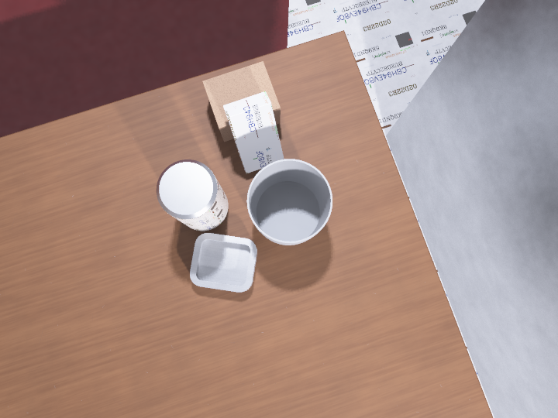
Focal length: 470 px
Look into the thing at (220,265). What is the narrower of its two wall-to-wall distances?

about 5.3 cm

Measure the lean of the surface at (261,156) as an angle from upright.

about 31 degrees

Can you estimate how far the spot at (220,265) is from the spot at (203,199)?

about 13.2 cm

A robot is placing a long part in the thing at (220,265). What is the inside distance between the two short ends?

about 6.3 cm

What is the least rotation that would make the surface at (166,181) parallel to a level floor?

about 0 degrees

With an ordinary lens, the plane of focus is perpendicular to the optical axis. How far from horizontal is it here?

about 9 degrees

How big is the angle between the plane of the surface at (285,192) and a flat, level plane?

about 0 degrees

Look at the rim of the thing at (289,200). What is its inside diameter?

about 9.3 cm

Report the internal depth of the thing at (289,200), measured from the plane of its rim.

about 8.8 cm

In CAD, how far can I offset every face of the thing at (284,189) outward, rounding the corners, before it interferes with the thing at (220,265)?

about 1.5 cm

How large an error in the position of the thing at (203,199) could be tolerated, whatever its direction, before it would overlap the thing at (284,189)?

about 3.1 cm

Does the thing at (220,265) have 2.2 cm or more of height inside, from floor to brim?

no

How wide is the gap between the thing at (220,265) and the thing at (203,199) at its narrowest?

about 0.5 cm

